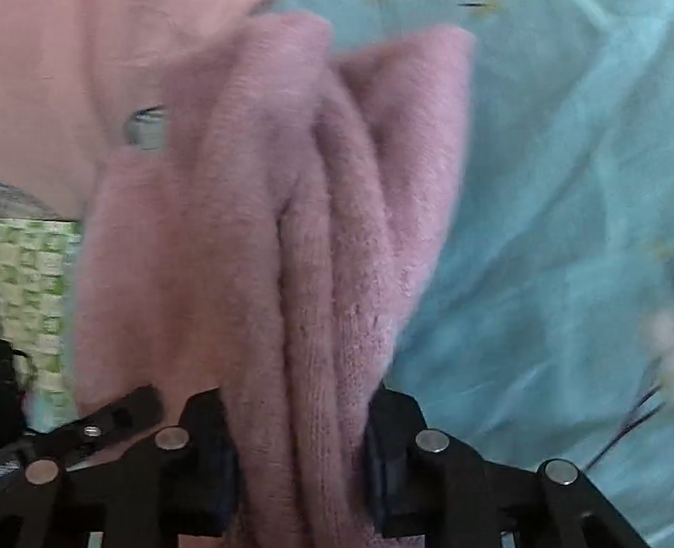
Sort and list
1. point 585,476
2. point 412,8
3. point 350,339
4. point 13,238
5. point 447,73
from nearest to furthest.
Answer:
point 585,476 < point 350,339 < point 447,73 < point 412,8 < point 13,238

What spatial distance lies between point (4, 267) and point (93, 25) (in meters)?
0.565

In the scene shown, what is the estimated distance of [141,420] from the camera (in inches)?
7.65

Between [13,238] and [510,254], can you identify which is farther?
[13,238]

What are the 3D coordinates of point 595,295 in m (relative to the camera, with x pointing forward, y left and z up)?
(0.102, -0.070, -0.007)

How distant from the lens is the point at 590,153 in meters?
0.102

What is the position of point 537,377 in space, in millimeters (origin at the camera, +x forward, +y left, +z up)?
(115, -59, -31)

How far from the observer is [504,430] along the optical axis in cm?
12.2

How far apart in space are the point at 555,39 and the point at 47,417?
0.941 meters

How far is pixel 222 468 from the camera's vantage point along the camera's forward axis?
77mm

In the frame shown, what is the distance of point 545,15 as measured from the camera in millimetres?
110

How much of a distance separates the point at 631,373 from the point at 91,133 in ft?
1.573

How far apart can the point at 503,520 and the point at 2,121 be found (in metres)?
0.512

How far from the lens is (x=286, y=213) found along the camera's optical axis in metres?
0.099

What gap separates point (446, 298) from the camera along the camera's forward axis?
13.9 centimetres

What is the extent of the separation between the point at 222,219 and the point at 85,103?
359mm

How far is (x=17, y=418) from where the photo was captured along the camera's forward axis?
0.221m

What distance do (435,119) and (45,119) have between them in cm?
41.9

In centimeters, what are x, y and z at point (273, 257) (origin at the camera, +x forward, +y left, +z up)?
(9.5, 1.4, 0.4)

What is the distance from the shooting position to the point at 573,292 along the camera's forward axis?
0.353 feet

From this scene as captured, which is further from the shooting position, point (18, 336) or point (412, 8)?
point (18, 336)

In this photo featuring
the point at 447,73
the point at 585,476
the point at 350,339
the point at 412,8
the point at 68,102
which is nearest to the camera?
the point at 585,476

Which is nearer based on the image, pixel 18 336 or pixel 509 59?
pixel 509 59
